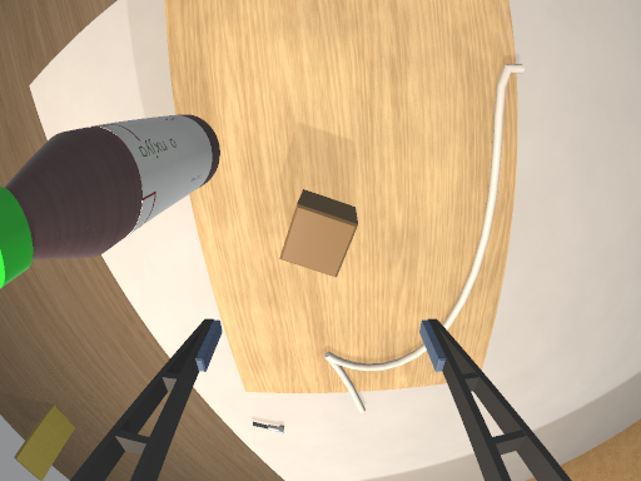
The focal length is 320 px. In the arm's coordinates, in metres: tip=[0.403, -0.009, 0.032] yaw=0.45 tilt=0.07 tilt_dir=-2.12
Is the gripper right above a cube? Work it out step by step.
Cube: pixel (319, 233)
Spot straight below the gripper: (329, 234)
Error right in the image: about -0.005 m
Error up in the image: about 0.000 m
Image right, in the arm's axes = (cos(yaw), sin(yaw)) = (cos(0.45), sin(0.45)) = (0.900, 0.435)
Image up, in the arm's axes = (-sin(yaw), cos(yaw)) = (-0.435, 0.900)
Move = error right * image right + error up * image up = -0.005 * (0.900, 0.435) + 0.000 * (-0.435, 0.900) = (-0.005, -0.002) m
New position = tip + move = (0.403, -0.009) + (-0.005, -0.002) = (0.398, -0.011) m
Length of the move = sqrt((-0.005)^2 + (-0.002)^2) = 0.005 m
Lined up (within 0.02 m)? 0.005 < 0.02, so yes
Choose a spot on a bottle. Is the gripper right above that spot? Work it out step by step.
Bottle: pixel (100, 187)
Spot straight below the gripper: (329, 234)
Error right in the image: about -0.078 m
Error up in the image: about 0.050 m
Image right, in the arm's axes = (cos(yaw), sin(yaw)) = (cos(0.45), sin(0.45)) = (0.900, 0.435)
Image up, in the arm's axes = (-sin(yaw), cos(yaw)) = (-0.435, 0.900)
Move = error right * image right + error up * image up = -0.078 * (0.900, 0.435) + 0.050 * (-0.435, 0.900) = (-0.092, 0.011) m
New position = tip + move = (0.403, -0.009) + (-0.092, 0.011) = (0.311, 0.002) m
Length of the move = sqrt((-0.092)^2 + 0.011^2) = 0.093 m
Lined up (within 0.02 m)? 0.093 >= 0.02, so no
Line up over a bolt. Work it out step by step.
Bolt: pixel (269, 427)
Spot straight below the gripper: (329, 234)
Error right in the image: about -0.064 m
Error up in the image: about -0.240 m
Image right, in the arm's axes = (cos(yaw), sin(yaw)) = (cos(0.45), sin(0.45)) = (0.900, 0.435)
Image up, in the arm's axes = (-sin(yaw), cos(yaw)) = (-0.435, 0.900)
Move = error right * image right + error up * image up = -0.064 * (0.900, 0.435) + (-0.240) * (-0.435, 0.900) = (0.047, -0.244) m
New position = tip + move = (0.403, -0.009) + (0.047, -0.244) = (0.450, -0.253) m
Length of the move = sqrt(0.047^2 + (-0.244)^2) = 0.248 m
Lined up to begin with (within 0.02 m)? 0.248 >= 0.02, so no
